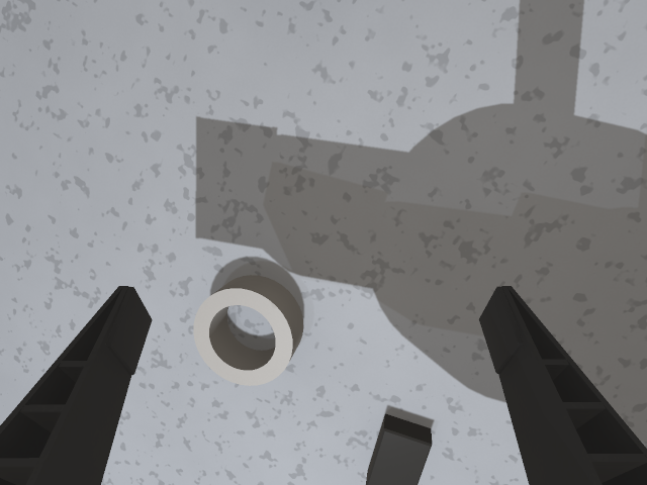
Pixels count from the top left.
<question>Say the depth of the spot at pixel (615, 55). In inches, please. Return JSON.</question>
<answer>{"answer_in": 5.6}</answer>
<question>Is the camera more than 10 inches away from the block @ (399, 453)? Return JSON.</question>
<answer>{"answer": false}</answer>
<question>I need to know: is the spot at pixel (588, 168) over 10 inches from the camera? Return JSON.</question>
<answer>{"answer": false}</answer>
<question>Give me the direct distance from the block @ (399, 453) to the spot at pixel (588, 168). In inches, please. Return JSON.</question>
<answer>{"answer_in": 5.7}</answer>
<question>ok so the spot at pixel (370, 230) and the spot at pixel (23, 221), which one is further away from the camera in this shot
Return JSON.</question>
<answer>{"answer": "spot at pixel (23, 221)"}</answer>
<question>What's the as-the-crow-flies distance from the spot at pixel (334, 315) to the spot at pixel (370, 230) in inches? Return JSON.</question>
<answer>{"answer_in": 1.8}</answer>
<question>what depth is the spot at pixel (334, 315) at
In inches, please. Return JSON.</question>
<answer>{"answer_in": 7.4}</answer>
